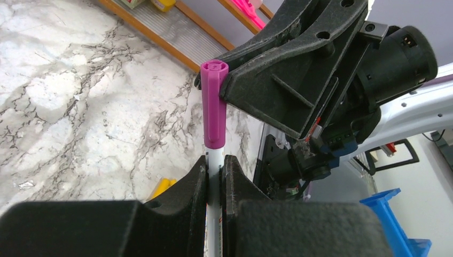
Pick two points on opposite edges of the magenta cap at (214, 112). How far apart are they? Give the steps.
Real size: about 4.3 cm
Edges: (214, 60), (214, 149)
Size in the image = 149 - 60 = 89 px
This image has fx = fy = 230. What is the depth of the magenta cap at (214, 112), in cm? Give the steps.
Distance from the camera = focal length * real size / size in the image = 230 * 4.3 / 89 = 11.1 cm
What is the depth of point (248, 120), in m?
0.538
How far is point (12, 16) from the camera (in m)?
0.295
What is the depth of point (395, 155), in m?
1.701
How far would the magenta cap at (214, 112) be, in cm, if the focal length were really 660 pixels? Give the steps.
Distance from the camera = focal length * real size / size in the image = 660 * 4.3 / 89 = 31.9 cm
